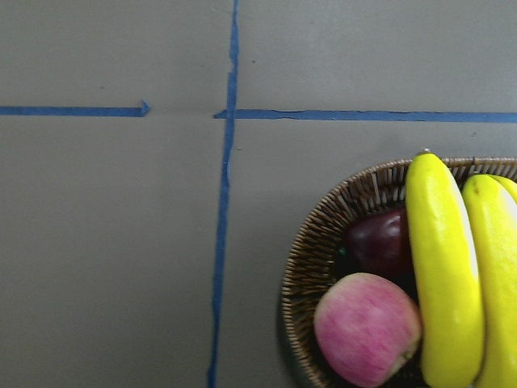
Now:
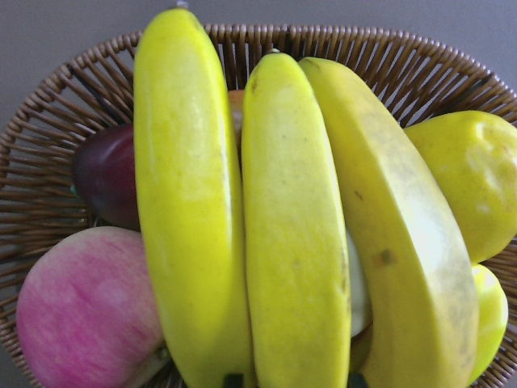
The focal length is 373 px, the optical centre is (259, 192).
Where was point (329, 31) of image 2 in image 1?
[497, 160]
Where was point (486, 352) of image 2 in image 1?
out of view
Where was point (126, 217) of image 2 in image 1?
[380, 267]
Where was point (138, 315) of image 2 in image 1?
[407, 320]
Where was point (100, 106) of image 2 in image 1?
[352, 203]
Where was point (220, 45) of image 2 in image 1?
hidden
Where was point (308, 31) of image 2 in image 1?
[485, 160]
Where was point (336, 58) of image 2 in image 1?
[503, 175]
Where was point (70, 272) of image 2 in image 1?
[364, 294]
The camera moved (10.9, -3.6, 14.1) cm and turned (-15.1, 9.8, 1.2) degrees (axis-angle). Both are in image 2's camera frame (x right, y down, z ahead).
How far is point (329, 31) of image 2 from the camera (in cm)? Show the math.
Match in image 1: (497, 160)
Lens distortion: small
With the camera's turn undone = (497, 160) rotated by (15.1, -9.8, -1.2) degrees = (424, 59)
Parallax in x = 424 − 329 = 95 px
Pixels from centre = 424 − 259 = 165 px
Depth = (focal length × move right − pixels from centre × move ahead) / parallax = (373 × 10.9 − 165 × 14.1) / 95 = (4065.7 − 2326.5) / 95 = 1739.2 / 95 = 18.3 cm
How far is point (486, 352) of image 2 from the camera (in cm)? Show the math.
Match in image 1: out of view, so can't triangulate
Estimated depth ≈ 17.8 cm
